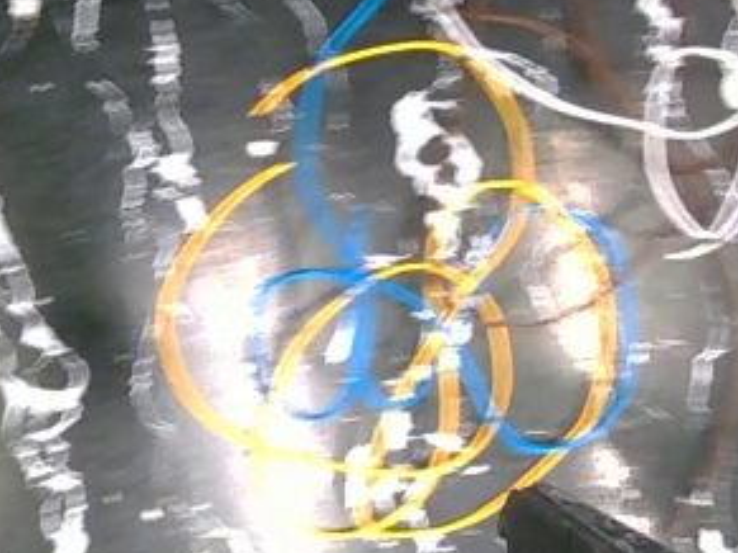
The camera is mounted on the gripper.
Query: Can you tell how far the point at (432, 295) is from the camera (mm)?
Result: about 364 mm
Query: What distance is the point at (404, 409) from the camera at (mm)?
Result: about 362 mm
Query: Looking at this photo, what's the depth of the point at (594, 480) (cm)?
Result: about 38.7 cm
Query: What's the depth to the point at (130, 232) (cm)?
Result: about 33.1 cm
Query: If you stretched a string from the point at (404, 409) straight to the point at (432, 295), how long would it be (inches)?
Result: about 1.7 in
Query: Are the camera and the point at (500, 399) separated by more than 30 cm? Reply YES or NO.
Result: YES
